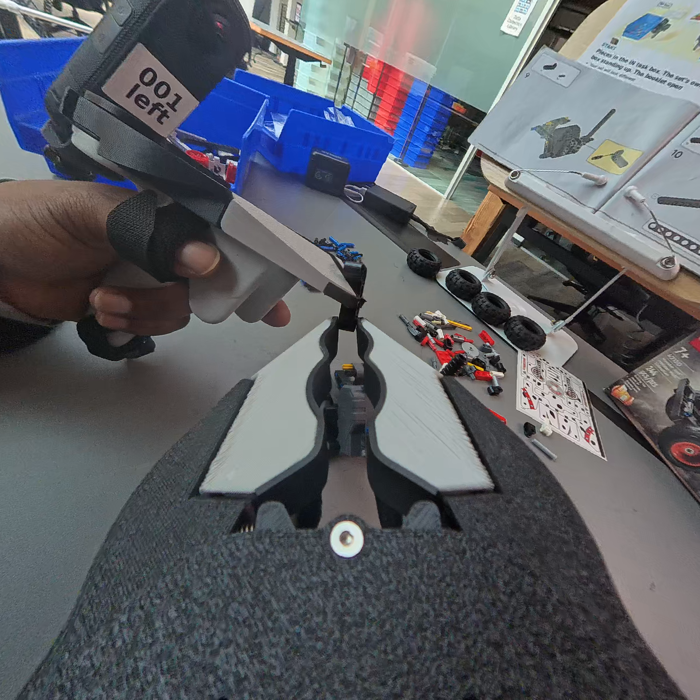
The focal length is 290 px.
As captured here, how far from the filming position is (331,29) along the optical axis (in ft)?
14.26

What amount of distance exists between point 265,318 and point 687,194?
1.429ft

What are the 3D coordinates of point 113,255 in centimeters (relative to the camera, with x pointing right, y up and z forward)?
(-12.2, 4.9, 15.2)

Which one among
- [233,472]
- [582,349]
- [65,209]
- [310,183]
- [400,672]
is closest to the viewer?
[400,672]

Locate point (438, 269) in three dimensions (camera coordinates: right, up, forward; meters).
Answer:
(0.138, 0.126, 0.459)

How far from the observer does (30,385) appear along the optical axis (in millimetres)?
180

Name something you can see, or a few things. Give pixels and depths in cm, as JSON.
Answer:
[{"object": "open instruction booklet", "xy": [591, 125], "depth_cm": 34.4}]

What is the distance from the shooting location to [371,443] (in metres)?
0.07

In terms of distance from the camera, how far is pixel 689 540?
27.5 cm

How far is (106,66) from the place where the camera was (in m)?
0.14

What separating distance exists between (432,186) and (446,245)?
409.6 centimetres

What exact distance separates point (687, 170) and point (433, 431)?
0.44m

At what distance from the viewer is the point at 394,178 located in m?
3.66

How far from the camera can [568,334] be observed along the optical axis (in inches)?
19.54

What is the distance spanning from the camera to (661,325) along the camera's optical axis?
1.33m

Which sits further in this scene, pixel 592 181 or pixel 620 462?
pixel 592 181

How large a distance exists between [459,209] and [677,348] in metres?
3.91

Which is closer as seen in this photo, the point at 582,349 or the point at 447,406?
the point at 447,406
